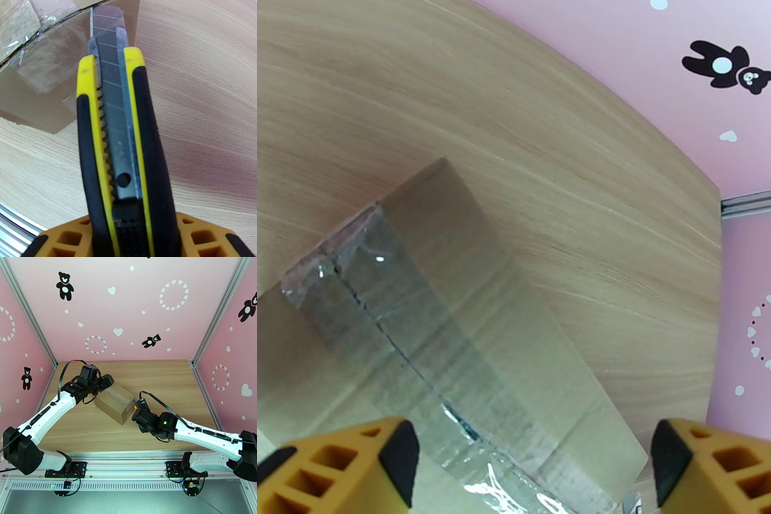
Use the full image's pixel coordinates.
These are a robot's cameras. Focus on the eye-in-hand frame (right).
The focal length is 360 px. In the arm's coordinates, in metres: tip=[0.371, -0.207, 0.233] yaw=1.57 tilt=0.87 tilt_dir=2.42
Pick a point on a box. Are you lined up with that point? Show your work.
Box: at (442, 338)
Spot straight below the gripper: (447, 396)
Gap right in the image ≈ -0.002 m
Gap up in the image ≈ 0.024 m
Image right, in the arm's axes = (cos(yaw), sin(yaw)) = (cos(1.57), sin(1.57)) = (0.001, 1.000)
Image up, in the arm's axes = (-sin(yaw), cos(yaw)) = (-1.000, 0.001)
Move = gap right · image right + gap up · image up = -0.002 · (0.001, 1.000) + 0.024 · (-1.000, 0.001) = (-0.024, -0.002) m
Target = tip + move = (0.371, -0.207) + (-0.024, -0.002) = (0.347, -0.209) m
Distance to move = √((-0.024)² + (-0.002)²) = 0.024 m
Lined up (within 0.02 m)? 0.024 ≥ 0.02, so no
